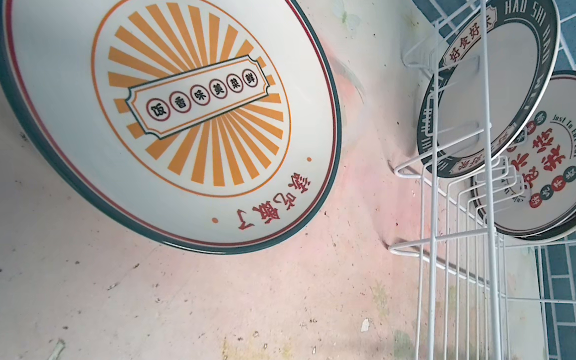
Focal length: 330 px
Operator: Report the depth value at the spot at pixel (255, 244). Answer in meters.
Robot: 0.214 m
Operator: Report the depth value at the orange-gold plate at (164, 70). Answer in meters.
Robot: 0.231 m
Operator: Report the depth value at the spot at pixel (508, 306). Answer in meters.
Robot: 0.475 m
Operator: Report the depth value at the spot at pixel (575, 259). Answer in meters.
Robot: 0.584 m
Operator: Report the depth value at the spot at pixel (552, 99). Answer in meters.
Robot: 0.383 m
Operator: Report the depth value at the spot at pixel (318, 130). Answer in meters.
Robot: 0.288 m
